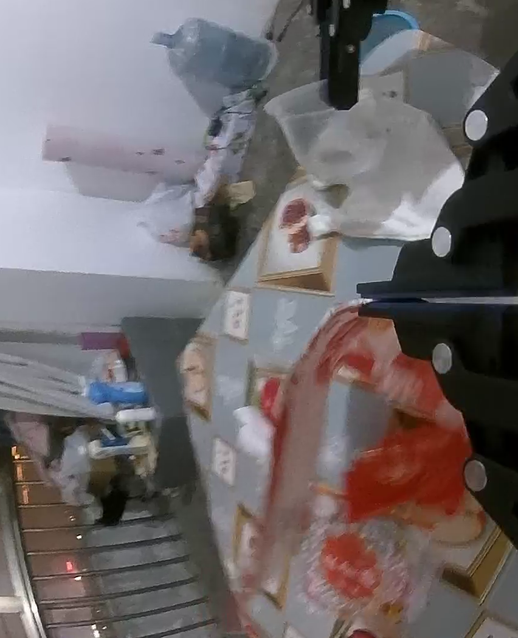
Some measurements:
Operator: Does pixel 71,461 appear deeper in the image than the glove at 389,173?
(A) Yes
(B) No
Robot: (A)
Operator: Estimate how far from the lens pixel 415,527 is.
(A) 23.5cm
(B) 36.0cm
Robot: (A)
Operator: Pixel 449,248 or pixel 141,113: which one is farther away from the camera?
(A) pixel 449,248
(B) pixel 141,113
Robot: (B)
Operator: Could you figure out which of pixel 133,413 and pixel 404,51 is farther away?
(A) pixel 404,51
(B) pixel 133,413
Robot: (B)
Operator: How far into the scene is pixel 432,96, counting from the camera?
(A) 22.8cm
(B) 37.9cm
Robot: (A)
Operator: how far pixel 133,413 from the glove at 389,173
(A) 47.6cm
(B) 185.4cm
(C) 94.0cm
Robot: (C)
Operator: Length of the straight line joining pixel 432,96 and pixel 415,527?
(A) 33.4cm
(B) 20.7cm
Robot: (A)
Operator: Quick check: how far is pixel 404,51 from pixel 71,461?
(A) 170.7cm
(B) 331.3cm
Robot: (A)
